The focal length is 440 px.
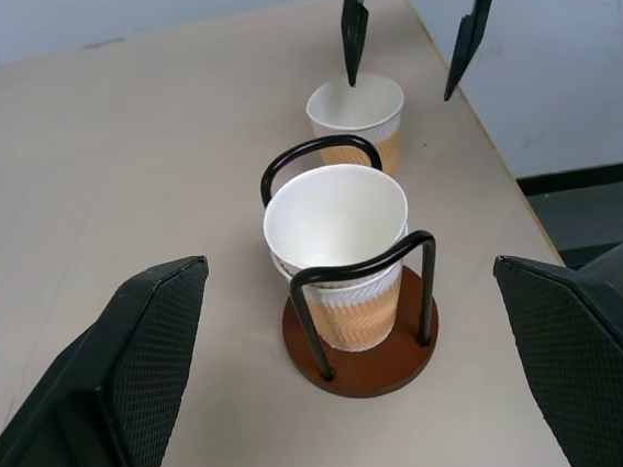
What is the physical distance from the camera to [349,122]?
340mm

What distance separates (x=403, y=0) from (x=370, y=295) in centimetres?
49.0

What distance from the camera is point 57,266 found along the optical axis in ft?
1.258

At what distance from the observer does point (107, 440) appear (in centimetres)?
6.0

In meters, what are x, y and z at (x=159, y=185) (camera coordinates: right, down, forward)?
(-0.150, -0.048, 0.426)

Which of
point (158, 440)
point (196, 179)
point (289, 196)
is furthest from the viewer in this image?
point (196, 179)

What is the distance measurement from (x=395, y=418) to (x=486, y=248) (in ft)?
0.464

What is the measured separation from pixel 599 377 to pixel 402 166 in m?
0.331

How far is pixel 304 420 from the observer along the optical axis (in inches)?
10.37

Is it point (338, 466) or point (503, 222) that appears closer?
point (338, 466)

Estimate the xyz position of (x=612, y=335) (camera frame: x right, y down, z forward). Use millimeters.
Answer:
(45, 15, 65)

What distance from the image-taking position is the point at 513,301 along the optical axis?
0.320 feet

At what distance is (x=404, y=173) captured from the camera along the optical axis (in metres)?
0.381

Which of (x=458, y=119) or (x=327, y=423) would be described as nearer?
(x=327, y=423)

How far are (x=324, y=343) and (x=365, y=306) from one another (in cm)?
7.3

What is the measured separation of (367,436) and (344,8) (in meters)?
0.283

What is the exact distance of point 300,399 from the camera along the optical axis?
272mm

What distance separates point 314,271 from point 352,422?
122 millimetres

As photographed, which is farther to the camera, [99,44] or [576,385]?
[99,44]

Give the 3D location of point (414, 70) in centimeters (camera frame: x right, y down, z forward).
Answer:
(11.1, -17.5, 46.7)

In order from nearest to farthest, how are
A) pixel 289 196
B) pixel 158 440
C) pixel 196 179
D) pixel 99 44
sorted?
pixel 158 440, pixel 289 196, pixel 196 179, pixel 99 44

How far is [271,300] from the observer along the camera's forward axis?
32.0 centimetres

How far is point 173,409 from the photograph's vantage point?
7.9cm
